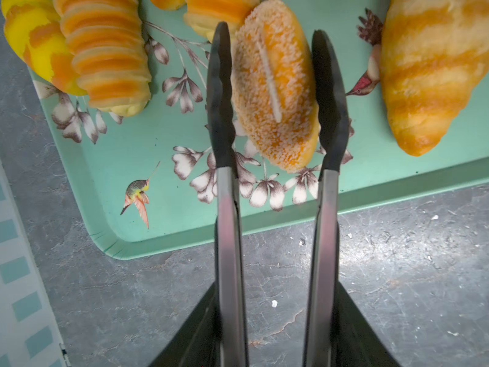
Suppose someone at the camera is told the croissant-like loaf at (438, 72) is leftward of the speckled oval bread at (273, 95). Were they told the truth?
No.
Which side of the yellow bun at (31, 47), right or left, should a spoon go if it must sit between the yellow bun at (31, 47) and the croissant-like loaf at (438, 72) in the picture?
Right.
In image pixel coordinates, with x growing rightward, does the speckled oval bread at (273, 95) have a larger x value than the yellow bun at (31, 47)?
Yes.
